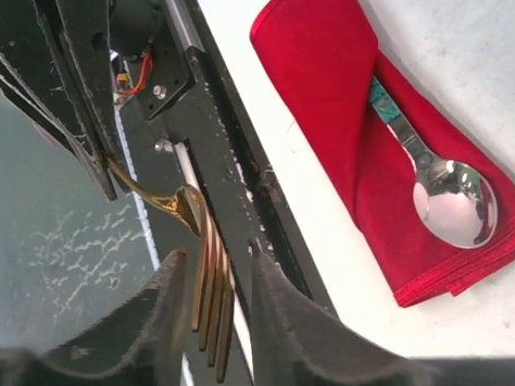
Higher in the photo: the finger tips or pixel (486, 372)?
In the photo, the finger tips appear higher than pixel (486, 372).
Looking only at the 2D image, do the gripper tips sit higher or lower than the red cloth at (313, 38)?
In the 2D image, the gripper tips appear lower than the red cloth at (313, 38).
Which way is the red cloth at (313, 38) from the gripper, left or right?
Should be right.
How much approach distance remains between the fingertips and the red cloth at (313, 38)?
Still 23.3 cm.
